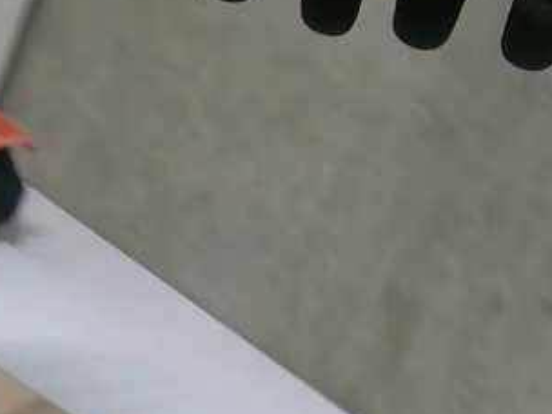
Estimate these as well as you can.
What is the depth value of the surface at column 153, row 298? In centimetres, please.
69.2 cm
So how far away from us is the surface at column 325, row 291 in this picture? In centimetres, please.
67.4 cm
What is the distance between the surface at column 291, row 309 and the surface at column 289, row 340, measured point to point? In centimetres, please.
3.0 cm
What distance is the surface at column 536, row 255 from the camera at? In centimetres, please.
59.0 cm
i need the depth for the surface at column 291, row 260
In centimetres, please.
69.6 cm
